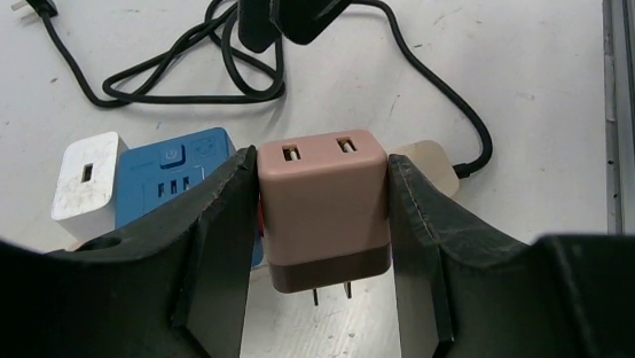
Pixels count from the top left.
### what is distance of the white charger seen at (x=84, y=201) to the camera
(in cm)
approx. 22.7 cm

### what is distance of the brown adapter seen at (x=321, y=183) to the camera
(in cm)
approx. 13.2 cm

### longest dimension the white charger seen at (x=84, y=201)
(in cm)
approx. 5.8 cm

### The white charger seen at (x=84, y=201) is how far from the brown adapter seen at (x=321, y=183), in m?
approx. 0.159 m

